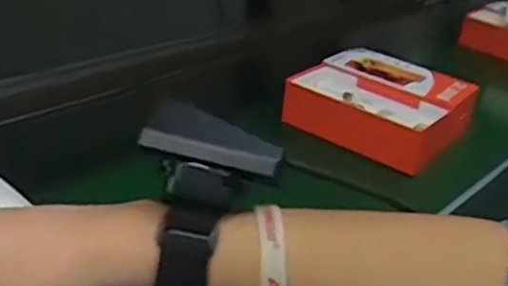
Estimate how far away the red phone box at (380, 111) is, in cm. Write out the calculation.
Edges: (288, 77), (461, 135)
True size ≈ 22.0 cm
Apparent size = √((461 - 288)² + (135 - 77)²) = 182 px
Focal length ≈ 640 px
Depth = focal length · true size / apparent size = 640 · 22.0 / 182 = 77.4 cm
